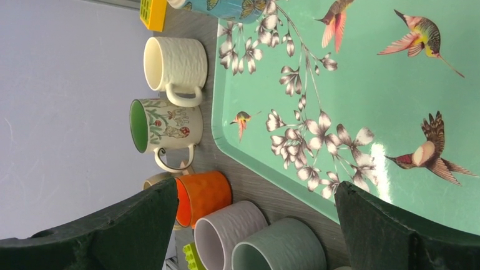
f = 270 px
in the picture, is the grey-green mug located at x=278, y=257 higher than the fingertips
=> No.
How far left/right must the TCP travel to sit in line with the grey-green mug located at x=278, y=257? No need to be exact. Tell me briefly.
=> That's 2 cm to the right.
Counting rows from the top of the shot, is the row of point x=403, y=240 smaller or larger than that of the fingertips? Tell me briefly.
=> The row number is larger for point x=403, y=240.
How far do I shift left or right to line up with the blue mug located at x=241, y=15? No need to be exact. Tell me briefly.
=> Best guess: 2 cm to the left.
